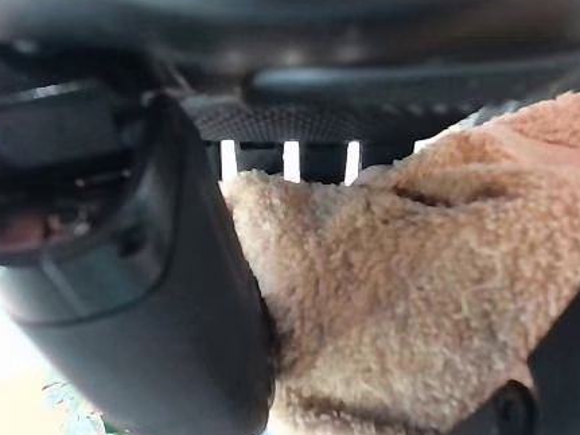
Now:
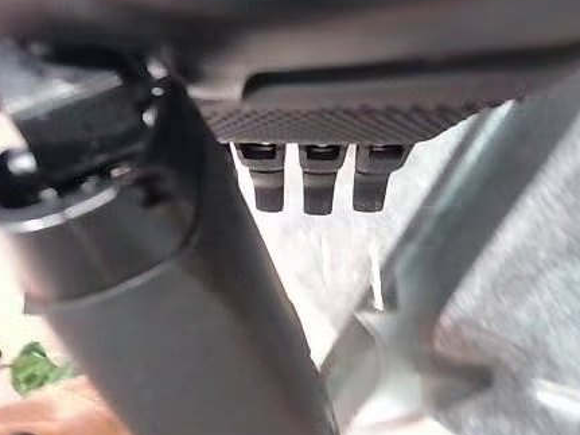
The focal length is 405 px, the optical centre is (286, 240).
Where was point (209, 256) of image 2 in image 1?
on the gripper
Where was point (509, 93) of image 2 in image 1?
on the gripper
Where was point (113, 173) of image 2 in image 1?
moved
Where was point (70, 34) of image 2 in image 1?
on the gripper
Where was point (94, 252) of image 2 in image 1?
on the gripper
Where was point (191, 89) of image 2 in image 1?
on the gripper
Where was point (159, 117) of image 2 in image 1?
on the gripper
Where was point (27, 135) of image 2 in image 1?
on the gripper
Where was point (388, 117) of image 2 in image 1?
on the gripper
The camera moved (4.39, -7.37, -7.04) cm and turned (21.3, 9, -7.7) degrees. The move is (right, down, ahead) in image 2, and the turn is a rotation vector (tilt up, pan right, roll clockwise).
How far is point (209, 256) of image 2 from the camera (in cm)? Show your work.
Same point in image 1: it moves with the camera, so can't triangulate
Depth ≈ 6.8 cm
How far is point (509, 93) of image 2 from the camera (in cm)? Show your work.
Same point in image 1: it moves with the camera, so can't triangulate
Depth ≈ 6.3 cm
